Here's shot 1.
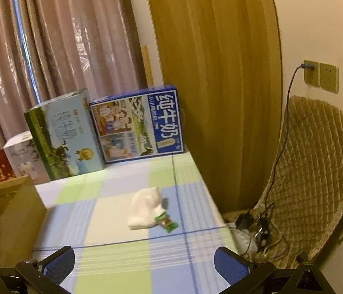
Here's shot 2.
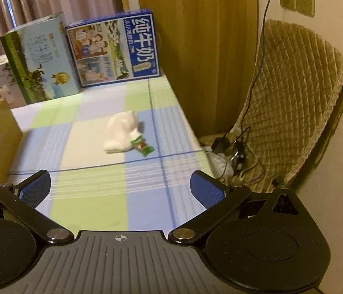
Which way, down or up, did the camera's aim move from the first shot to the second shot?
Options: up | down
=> down
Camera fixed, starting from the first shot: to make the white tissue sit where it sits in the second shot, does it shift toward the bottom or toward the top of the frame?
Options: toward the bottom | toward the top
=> toward the top
